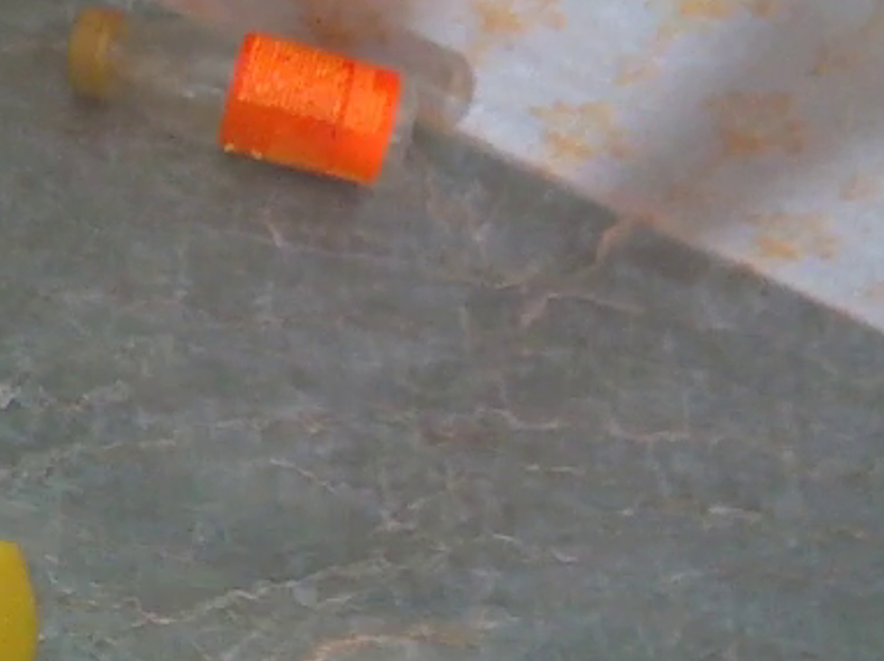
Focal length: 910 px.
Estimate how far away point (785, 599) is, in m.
0.458
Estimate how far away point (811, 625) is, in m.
0.457
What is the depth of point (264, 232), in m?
0.440
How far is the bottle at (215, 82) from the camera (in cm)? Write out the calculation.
Actual size ≈ 15.7 cm
Opposite edges: (70, 43), (410, 136)
Size in the image = √((410 − 70)² + (136 − 43)²) = 352 px
Distance = focal length × actual size ÷ size in the image = 910 × 15.7 ÷ 352 = 40.6 cm
